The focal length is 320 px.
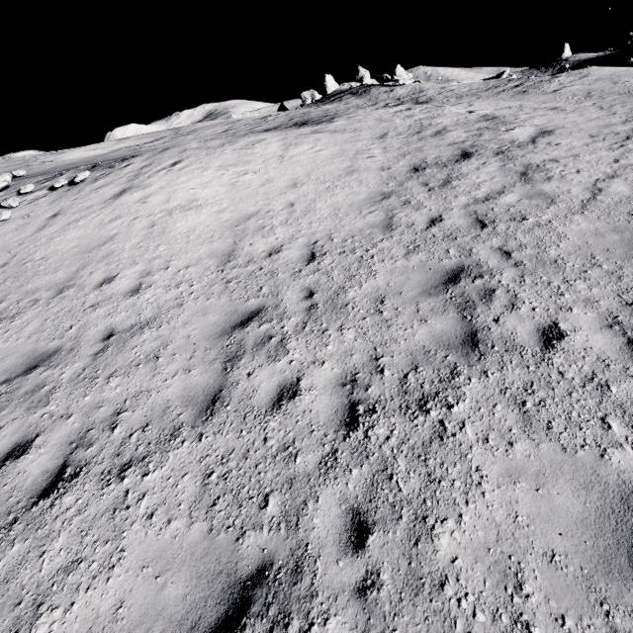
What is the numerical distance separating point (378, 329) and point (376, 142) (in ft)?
35.6

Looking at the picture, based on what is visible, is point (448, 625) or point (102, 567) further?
point (102, 567)

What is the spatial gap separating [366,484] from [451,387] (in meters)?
1.78

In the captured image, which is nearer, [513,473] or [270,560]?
[270,560]

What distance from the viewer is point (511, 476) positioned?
3496 mm

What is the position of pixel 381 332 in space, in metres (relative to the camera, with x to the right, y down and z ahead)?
(1.11, 0.28, 5.41)

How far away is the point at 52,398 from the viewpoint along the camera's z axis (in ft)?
17.7

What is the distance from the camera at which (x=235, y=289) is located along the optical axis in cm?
692

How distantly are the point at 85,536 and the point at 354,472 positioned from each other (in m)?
3.26

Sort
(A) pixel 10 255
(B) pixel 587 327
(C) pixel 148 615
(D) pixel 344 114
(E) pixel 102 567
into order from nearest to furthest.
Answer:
(C) pixel 148 615, (E) pixel 102 567, (B) pixel 587 327, (A) pixel 10 255, (D) pixel 344 114

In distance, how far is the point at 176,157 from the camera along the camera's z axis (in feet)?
41.5

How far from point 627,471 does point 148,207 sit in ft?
39.7

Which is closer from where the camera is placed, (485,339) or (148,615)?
(148,615)

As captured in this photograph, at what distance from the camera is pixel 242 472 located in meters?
4.02

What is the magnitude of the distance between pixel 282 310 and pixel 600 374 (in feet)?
16.3

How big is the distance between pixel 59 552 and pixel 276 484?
2566 mm

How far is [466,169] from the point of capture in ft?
33.4

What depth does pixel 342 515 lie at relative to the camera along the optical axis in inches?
137

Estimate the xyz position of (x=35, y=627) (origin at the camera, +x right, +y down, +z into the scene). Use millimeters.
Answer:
(-2829, 3127, 3182)

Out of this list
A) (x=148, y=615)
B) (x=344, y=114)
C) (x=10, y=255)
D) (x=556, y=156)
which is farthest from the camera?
(x=344, y=114)

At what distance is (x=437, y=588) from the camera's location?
292 cm

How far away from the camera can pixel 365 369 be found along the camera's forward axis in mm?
4895

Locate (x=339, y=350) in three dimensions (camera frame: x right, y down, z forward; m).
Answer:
(0.39, 0.57, 5.26)
